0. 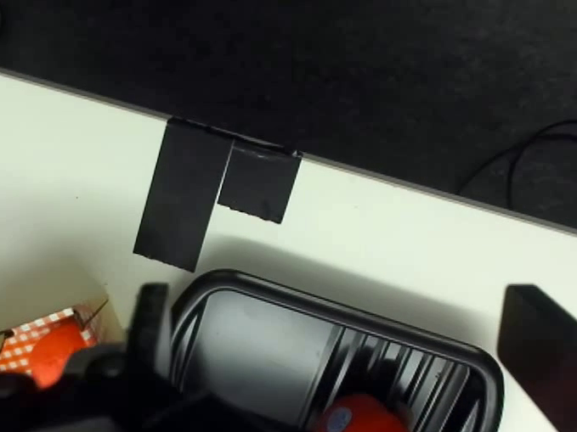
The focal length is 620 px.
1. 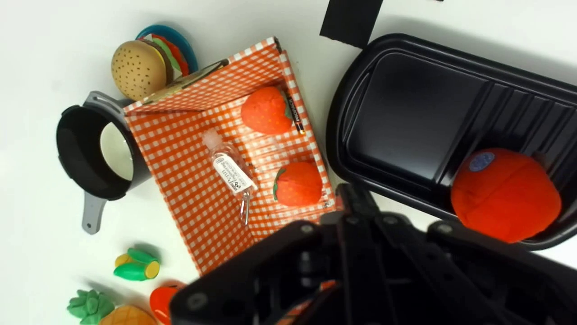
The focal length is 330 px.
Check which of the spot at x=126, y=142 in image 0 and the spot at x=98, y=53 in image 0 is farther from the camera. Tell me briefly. Probably the spot at x=98, y=53 in image 0.
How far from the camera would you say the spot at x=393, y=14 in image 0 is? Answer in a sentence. The spot at x=393, y=14 in image 0 sits about 116.3 centimeters away.
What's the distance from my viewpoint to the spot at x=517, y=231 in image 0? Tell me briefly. Roughly 45.8 centimeters from the viewpoint.
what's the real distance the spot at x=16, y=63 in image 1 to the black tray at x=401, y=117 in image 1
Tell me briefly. Roughly 54.4 centimeters in a straight line.
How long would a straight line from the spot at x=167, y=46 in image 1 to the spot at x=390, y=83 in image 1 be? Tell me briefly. About 24.7 centimeters.
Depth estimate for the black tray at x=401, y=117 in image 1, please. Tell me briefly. 33.9 centimeters, roughly.
